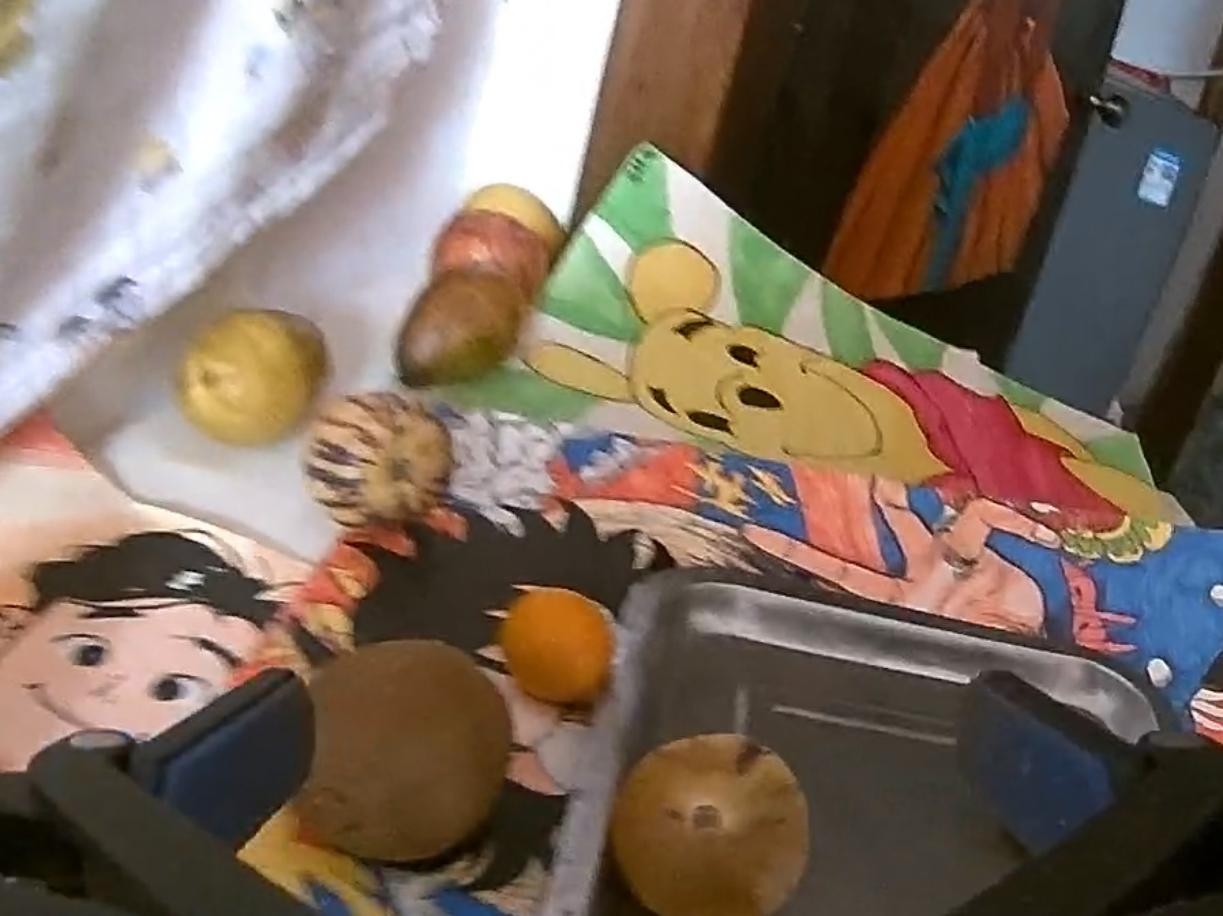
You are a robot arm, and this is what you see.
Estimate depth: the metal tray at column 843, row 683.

34.0 cm

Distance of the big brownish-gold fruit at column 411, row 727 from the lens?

22.8 cm

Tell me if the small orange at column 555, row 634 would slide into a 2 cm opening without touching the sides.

No

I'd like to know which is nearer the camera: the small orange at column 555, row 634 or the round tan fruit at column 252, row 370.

The small orange

